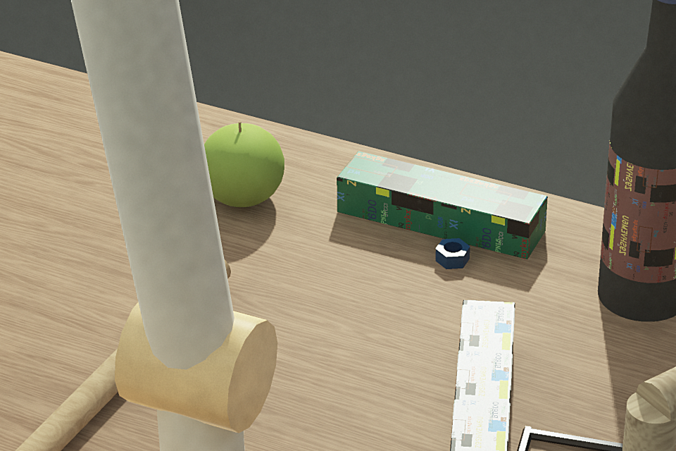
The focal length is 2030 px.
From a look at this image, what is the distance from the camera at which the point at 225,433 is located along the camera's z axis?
134.9 cm

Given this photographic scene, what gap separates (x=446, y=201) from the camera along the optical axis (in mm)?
1747

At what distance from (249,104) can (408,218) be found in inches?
77.80

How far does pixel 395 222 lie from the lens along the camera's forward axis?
5.840 feet

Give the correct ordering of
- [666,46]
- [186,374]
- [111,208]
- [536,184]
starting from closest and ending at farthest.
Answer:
[186,374] < [666,46] < [111,208] < [536,184]

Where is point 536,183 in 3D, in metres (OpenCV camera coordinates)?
(0.344, -0.072, 3.502)

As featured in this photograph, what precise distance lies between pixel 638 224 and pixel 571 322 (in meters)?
0.107

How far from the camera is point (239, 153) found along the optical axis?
1766mm

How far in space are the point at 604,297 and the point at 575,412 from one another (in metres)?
0.142

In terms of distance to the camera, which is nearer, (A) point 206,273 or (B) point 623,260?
(A) point 206,273

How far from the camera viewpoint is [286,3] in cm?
403.6

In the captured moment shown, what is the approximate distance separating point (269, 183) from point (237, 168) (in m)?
0.034

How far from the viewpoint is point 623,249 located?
163.8 centimetres

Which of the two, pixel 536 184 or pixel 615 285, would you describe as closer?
pixel 615 285

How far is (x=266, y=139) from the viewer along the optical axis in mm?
1783

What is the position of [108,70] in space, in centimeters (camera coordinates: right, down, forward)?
(-12.8, -8.6, 113.0)

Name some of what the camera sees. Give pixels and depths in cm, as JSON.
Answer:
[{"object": "box", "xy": [442, 204], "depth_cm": 174.7}]

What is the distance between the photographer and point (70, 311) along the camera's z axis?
5.538 ft
